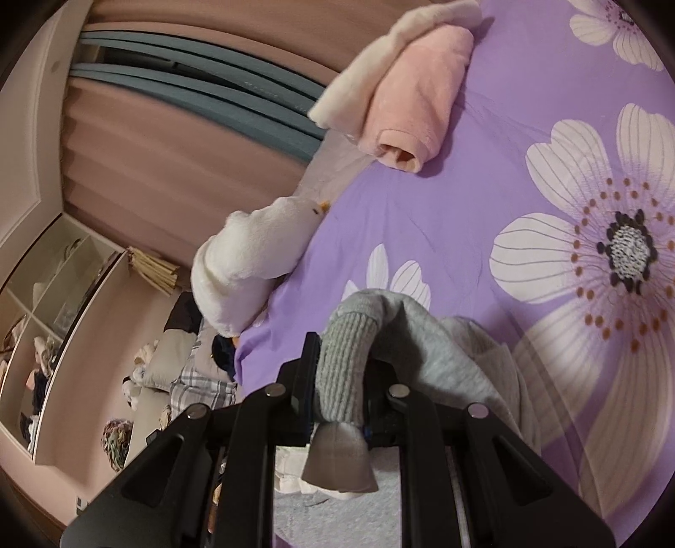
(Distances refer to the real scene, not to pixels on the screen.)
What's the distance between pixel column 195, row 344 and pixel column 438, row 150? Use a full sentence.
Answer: The straight-line distance between pixel column 195, row 344 and pixel column 438, row 150 is 1357 millimeters.
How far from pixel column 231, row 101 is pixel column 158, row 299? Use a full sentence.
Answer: The distance separating pixel column 158, row 299 and pixel column 231, row 101 is roughly 1436 millimeters.
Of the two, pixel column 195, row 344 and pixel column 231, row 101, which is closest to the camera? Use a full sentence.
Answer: When pixel column 195, row 344 and pixel column 231, row 101 are compared by distance to the camera, the closer is pixel column 231, row 101.
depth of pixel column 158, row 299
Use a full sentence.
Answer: The camera is separated from pixel column 158, row 299 by 1557 millimeters.
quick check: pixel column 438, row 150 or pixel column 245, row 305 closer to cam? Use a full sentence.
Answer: Measured from the camera, the closer of pixel column 438, row 150 and pixel column 245, row 305 is pixel column 438, row 150.
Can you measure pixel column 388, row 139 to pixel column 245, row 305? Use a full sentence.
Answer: In the real scene, pixel column 388, row 139 and pixel column 245, row 305 are separated by 458 millimeters, point to point.
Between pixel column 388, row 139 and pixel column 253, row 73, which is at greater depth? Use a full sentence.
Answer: In this photo, of pixel column 388, row 139 and pixel column 253, row 73, the more distant one is pixel column 253, row 73.
